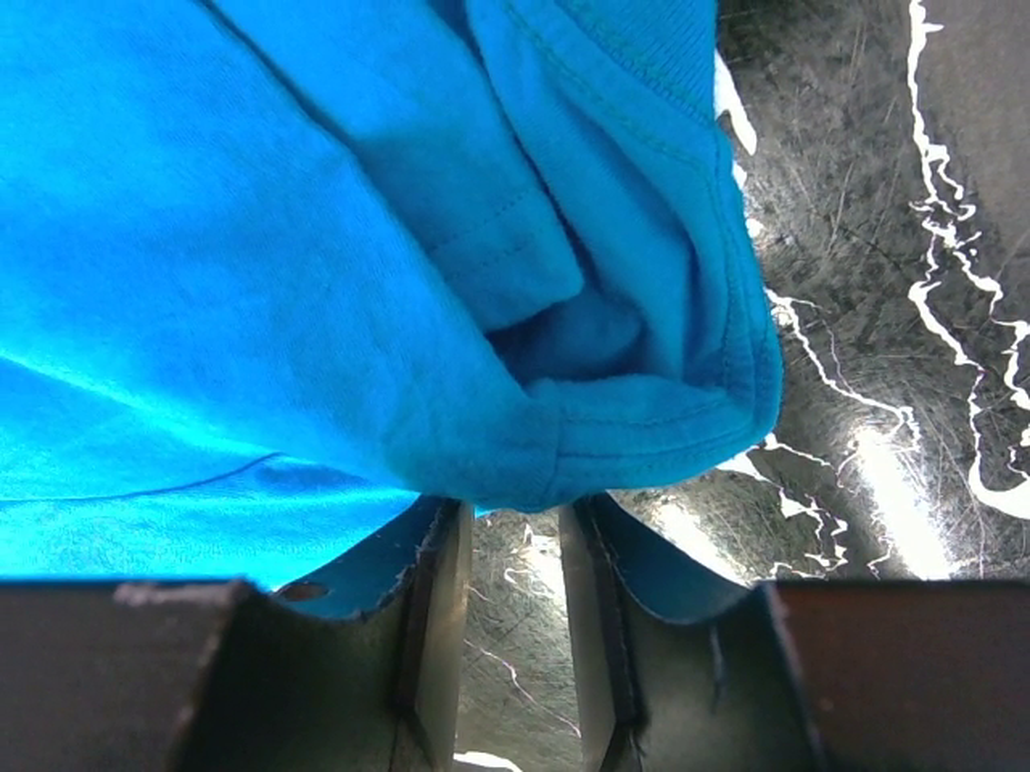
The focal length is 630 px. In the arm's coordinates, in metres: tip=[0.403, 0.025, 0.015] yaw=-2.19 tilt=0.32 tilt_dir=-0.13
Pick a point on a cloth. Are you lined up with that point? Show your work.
Cloth: at (345, 258)
Spot straight below the gripper: (516, 464)
Error right in the picture ≈ -0.030 m
Error up in the picture ≈ 0.056 m
Picture right, in the arm's axes = (cos(yaw), sin(yaw)) = (cos(-2.19), sin(-2.19)) = (-0.580, -0.814)
Picture up, in the arm's axes = (-sin(yaw), cos(yaw)) = (0.814, -0.580)
Move = error right · picture right + error up · picture up = -0.030 · (-0.580, -0.814) + 0.056 · (0.814, -0.580) = (0.063, -0.008) m
Goal = tip + move = (0.403, 0.025) + (0.063, -0.008) = (0.466, 0.017) m
Length of the move = √(0.063² + (-0.008)²) = 0.064 m
Lined up (within 0.02 m)? 0.064 ≥ 0.02, so no
